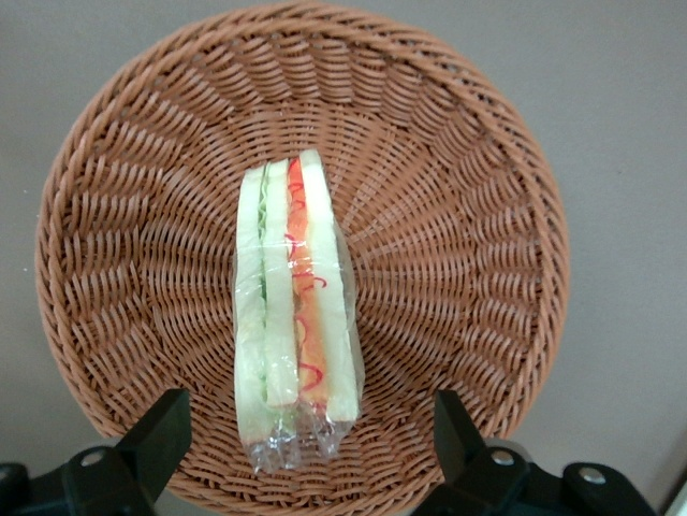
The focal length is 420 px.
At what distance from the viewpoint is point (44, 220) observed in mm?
224

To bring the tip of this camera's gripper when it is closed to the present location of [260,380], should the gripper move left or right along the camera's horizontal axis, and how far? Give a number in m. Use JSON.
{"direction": "left", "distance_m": 0.022}

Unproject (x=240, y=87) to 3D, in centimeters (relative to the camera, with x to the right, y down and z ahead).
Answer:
(-6.0, -10.0, 23.6)

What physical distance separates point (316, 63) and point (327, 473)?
0.245 m

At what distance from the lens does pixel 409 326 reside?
0.271 metres

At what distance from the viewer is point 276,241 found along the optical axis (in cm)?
19.9

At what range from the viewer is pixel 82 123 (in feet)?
0.705

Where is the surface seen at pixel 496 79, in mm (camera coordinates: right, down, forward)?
(96, -117, 264)

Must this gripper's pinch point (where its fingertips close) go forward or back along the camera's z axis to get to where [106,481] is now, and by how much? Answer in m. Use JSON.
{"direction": "back", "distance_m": 0.068}

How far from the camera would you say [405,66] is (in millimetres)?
212

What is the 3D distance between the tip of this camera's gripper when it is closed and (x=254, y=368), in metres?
0.027

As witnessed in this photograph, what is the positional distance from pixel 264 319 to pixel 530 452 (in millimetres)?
240

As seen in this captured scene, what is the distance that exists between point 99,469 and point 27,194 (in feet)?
0.824

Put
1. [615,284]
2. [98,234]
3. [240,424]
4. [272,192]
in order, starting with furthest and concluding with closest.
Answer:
[615,284] > [98,234] > [272,192] > [240,424]

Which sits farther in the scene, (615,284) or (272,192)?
(615,284)

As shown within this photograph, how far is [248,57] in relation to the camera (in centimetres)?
21.9

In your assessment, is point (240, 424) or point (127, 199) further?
point (127, 199)

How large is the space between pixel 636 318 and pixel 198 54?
0.322 meters

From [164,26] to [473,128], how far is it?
0.201 meters

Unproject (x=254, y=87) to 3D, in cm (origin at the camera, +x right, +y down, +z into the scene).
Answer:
(-5.3, -10.2, 24.1)

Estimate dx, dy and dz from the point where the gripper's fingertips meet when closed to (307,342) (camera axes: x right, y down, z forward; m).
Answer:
(-0.004, -0.020, 0.008)

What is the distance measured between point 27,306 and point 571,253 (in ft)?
1.233

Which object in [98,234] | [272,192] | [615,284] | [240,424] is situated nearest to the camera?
[240,424]

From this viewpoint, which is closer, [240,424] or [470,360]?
[240,424]

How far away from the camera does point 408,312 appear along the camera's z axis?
269mm

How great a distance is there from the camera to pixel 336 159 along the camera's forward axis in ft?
0.838

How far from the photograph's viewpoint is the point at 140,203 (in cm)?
26.0
